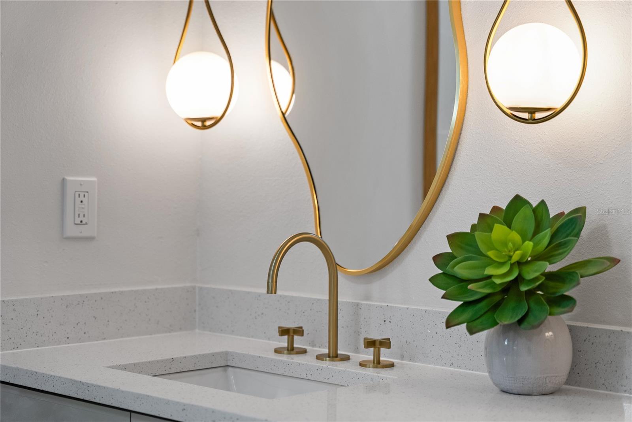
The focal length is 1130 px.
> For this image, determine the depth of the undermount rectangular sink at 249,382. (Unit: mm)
2188
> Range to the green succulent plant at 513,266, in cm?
179.2
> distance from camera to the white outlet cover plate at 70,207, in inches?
88.4
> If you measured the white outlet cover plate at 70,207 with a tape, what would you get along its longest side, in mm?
118
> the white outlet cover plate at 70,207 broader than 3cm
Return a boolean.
True
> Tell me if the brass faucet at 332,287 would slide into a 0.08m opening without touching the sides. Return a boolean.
False
